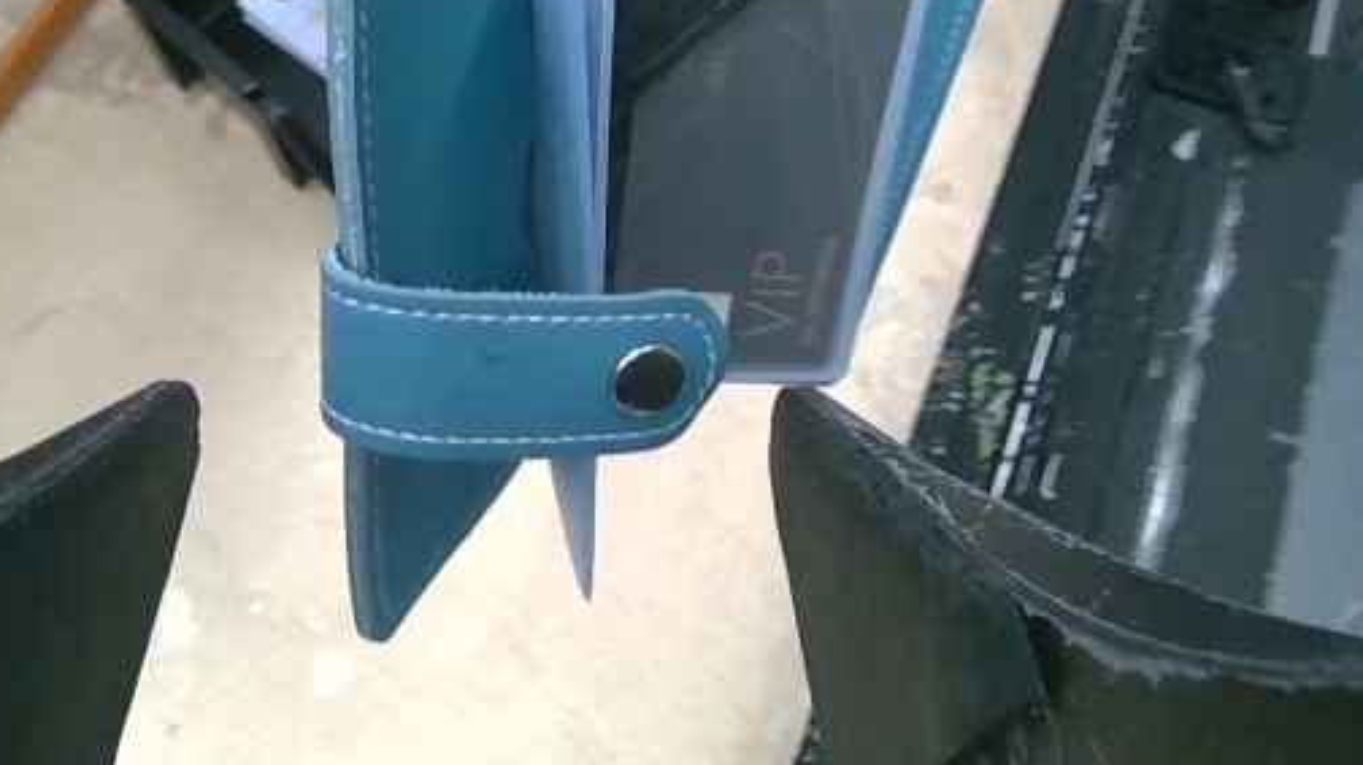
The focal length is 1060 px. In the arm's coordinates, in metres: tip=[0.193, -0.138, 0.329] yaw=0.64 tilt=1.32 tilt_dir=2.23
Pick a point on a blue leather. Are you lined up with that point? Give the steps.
Blue leather: at (461, 374)
Where the gripper would land if it went straight down: (485, 413)
Error right in the image ≈ 0.001 m
Error up in the image ≈ -0.004 m
Image right, in the arm's axes = (cos(yaw), sin(yaw)) = (cos(0.64), sin(0.64)) = (0.802, 0.597)
Image up, in the arm's axes = (-sin(yaw), cos(yaw)) = (-0.597, 0.802)
Move = error right * image right + error up * image up = 0.001 * (0.802, 0.597) + (-0.004) * (-0.597, 0.802) = (0.003, -0.003) m
New position = tip + move = (0.193, -0.138) + (0.003, -0.003) = (0.196, -0.141) m
Length of the move = sqrt(0.003^2 + (-0.003)^2) = 0.004 m
Lined up (within 0.02 m)? 0.004 < 0.02, so yes
